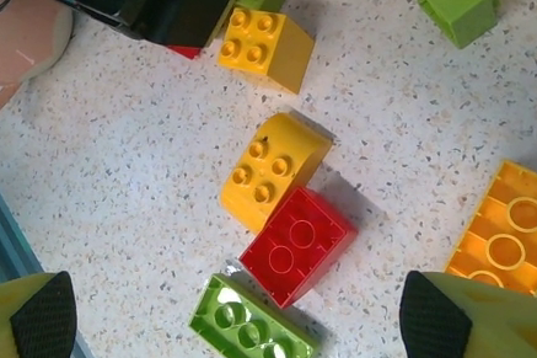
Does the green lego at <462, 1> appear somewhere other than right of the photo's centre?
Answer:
no
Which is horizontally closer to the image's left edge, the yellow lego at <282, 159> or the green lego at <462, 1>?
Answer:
the yellow lego
